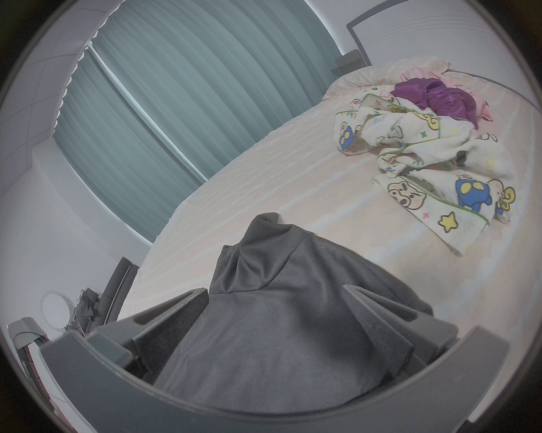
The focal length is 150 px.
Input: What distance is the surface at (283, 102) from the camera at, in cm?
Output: 107.3 cm
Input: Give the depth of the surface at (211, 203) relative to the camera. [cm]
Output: 58.4 cm
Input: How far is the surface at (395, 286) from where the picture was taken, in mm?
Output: 88 mm
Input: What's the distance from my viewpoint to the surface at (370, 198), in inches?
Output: 6.6 in
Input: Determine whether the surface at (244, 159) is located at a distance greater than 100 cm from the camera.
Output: no
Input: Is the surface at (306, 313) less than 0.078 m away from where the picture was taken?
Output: no
